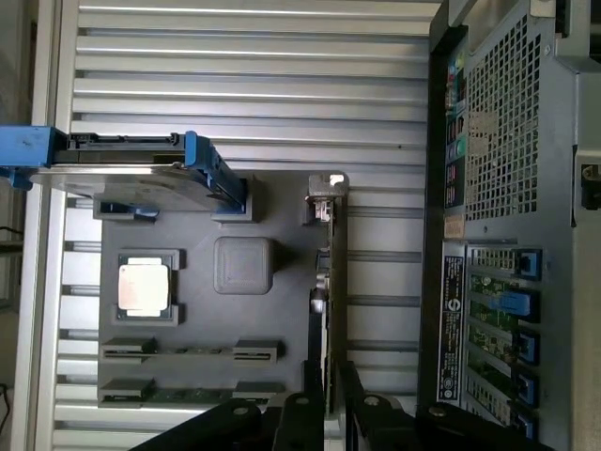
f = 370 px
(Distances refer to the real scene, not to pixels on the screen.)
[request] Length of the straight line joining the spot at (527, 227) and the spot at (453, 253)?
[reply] 112 mm
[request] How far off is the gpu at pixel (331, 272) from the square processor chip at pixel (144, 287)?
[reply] 160 mm
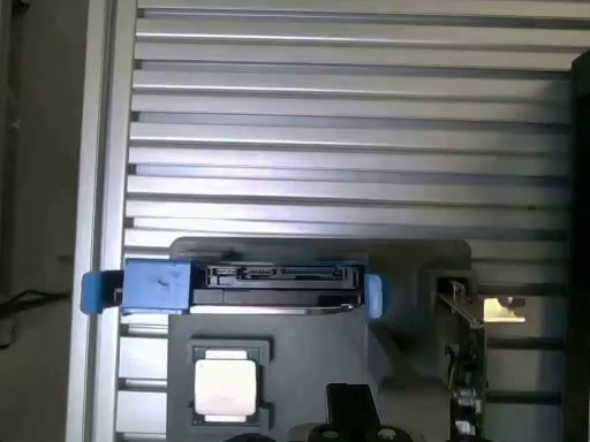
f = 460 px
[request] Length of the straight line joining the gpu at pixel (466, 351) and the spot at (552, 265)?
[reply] 108 mm
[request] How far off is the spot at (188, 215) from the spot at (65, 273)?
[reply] 996 mm
